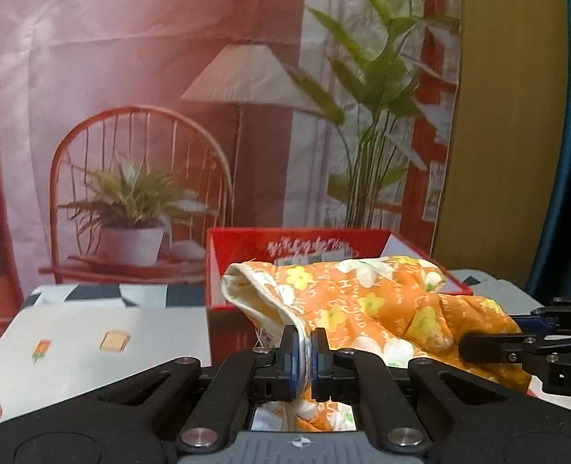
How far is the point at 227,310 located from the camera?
1.018 feet

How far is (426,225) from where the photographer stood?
0.816m

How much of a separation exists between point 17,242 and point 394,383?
2.803ft

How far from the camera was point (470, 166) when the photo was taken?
2.468 feet

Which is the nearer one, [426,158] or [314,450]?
[314,450]

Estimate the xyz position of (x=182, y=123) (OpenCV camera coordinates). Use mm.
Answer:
(-201, -212, 637)

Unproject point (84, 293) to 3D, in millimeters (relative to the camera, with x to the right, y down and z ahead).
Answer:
(-365, 106, 548)

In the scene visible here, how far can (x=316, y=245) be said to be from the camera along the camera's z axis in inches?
21.67

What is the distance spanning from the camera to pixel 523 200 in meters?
0.709

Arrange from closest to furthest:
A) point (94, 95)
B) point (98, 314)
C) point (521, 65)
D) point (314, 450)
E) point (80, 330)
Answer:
point (314, 450), point (80, 330), point (98, 314), point (94, 95), point (521, 65)

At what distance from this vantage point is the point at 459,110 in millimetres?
727

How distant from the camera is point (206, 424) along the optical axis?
2.43 inches

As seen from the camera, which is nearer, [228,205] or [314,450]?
[314,450]

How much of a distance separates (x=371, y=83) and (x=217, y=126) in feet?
1.091

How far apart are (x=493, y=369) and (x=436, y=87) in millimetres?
711

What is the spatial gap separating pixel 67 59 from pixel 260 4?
1.316ft

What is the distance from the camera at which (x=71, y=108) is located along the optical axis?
1.884ft

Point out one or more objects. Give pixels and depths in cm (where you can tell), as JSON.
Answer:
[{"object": "orange mitt", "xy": [383, 305]}, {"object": "red box", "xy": [240, 242], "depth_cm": 52.6}]
